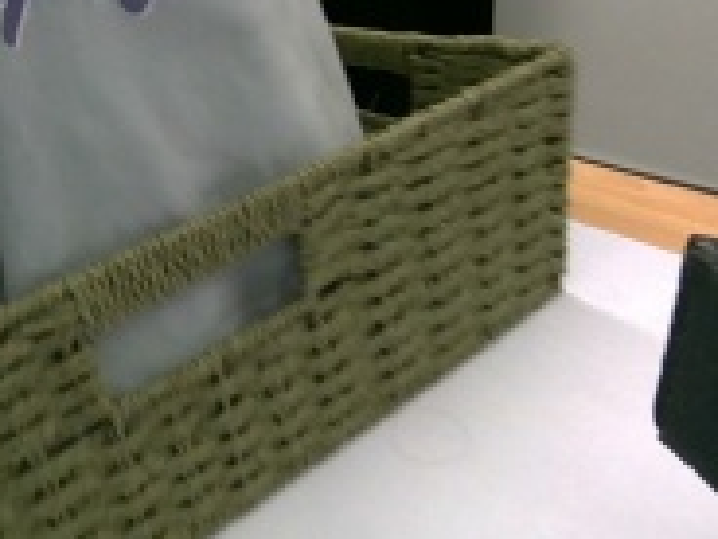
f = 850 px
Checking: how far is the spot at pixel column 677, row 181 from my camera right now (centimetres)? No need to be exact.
161
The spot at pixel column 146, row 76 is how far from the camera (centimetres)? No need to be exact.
24
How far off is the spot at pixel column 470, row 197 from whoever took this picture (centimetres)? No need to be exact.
34
